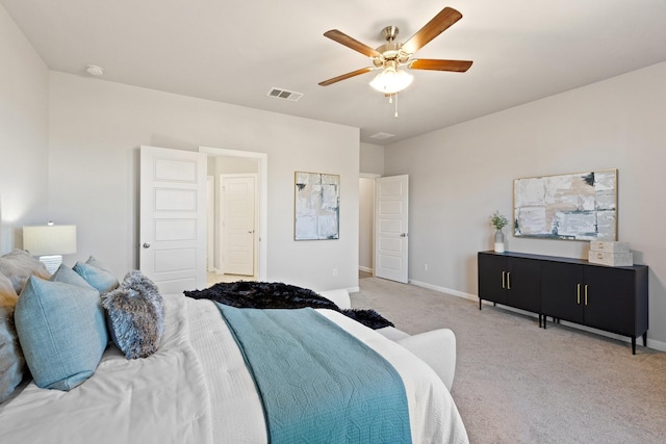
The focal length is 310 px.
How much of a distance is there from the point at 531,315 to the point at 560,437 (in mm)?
2509

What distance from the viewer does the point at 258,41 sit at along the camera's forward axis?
8.84 ft

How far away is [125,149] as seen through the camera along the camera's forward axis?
142 inches

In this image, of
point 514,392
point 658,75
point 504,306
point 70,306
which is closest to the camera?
point 70,306

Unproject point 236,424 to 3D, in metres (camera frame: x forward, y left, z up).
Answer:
(0.98, 0.30, -0.64)

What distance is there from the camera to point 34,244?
238 cm

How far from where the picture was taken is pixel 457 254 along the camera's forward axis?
504 cm

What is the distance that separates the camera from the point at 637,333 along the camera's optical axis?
9.53 ft

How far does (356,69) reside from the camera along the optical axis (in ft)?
10.3

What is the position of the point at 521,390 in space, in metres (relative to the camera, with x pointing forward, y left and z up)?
(2.31, -1.40, -1.25)

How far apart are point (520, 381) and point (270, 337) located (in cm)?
211

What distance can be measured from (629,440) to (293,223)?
12.9 ft

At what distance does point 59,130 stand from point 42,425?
3.54m

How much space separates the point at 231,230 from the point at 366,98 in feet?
13.3

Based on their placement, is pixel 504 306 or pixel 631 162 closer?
pixel 631 162

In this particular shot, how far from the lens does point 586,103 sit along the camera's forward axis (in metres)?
3.56

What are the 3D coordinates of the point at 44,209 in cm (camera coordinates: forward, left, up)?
(312, 290, 13)

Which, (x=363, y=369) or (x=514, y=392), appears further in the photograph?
(x=514, y=392)

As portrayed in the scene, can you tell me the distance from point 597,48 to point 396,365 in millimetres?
3324

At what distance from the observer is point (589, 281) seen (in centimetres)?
320

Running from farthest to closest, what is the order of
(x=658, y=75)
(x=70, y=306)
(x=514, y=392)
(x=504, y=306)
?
(x=504, y=306) → (x=658, y=75) → (x=514, y=392) → (x=70, y=306)

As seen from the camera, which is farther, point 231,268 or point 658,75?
point 231,268

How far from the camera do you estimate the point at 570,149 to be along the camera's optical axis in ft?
12.2
